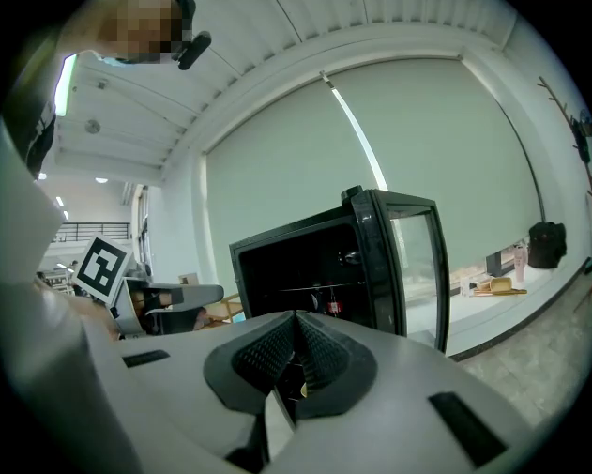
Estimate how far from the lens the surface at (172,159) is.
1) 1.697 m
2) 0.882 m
1) 1.697 m
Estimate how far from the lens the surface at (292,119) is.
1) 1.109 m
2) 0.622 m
1) 1.109 m
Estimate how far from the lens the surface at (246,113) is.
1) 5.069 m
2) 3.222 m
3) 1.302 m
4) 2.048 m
3) 1.302 m
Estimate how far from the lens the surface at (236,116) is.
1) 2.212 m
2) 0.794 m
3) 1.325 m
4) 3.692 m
3) 1.325 m
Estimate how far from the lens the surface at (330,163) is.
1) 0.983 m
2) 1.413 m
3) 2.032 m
1) 0.983 m
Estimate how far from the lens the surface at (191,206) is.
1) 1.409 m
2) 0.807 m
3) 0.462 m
1) 1.409 m
